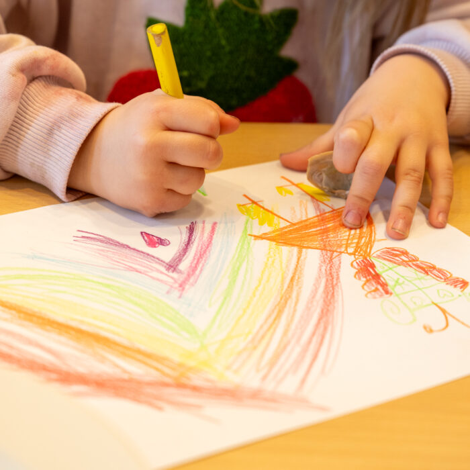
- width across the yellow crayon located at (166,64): 0.011m
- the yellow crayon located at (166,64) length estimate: 0.098m
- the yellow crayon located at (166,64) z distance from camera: 0.380m
